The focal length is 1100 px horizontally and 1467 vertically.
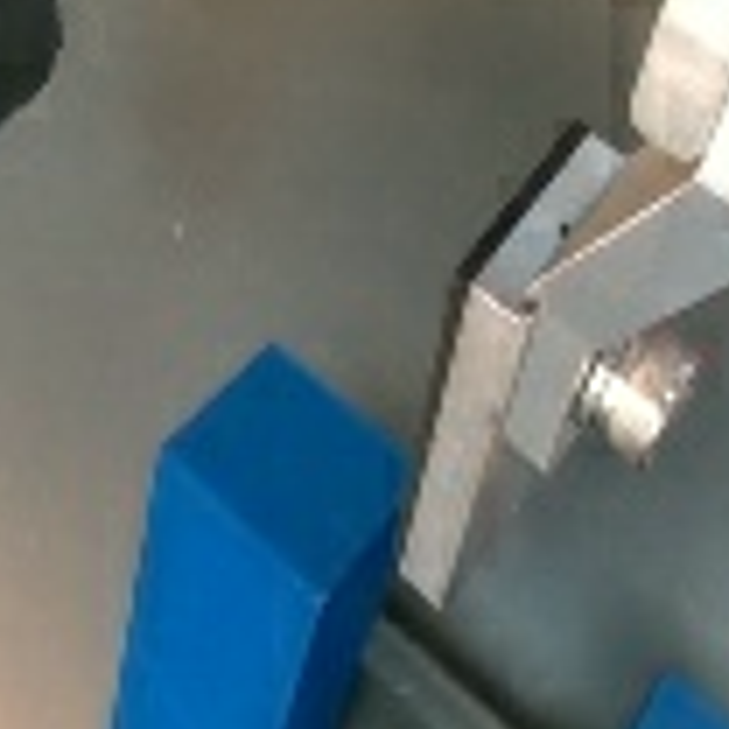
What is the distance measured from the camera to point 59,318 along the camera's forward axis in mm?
269

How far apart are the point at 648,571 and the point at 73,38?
0.167m

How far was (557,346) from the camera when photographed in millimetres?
121

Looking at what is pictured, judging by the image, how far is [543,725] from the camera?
0.233m

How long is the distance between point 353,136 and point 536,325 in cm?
14.5

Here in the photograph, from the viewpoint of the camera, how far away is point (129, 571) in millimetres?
256

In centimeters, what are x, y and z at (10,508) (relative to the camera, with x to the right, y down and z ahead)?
(-8.9, 2.7, 26.5)

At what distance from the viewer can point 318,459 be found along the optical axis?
0.167 meters

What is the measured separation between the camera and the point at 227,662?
6.50 inches

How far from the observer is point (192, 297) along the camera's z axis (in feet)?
0.860

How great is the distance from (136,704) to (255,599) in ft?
0.126

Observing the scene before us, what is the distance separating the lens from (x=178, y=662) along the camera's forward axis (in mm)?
172

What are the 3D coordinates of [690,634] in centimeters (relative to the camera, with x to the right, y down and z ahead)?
(6.3, 4.1, 23.1)

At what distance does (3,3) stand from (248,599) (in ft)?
0.233

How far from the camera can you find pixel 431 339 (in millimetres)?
249

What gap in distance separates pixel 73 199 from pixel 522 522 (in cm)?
12.4

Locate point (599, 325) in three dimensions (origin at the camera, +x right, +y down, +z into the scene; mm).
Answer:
(23, -3, 118)
